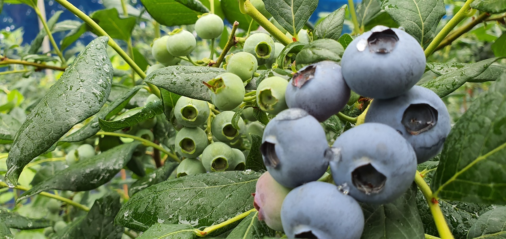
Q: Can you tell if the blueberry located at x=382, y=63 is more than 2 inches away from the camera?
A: yes
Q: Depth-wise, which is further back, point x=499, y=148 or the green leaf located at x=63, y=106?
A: I'd go with the green leaf located at x=63, y=106.
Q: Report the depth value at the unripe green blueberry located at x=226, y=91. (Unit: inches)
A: I'd say 5.0 inches.
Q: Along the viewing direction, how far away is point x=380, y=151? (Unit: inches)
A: It's 3.9 inches away.
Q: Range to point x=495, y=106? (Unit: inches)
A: Approximately 4.2 inches.
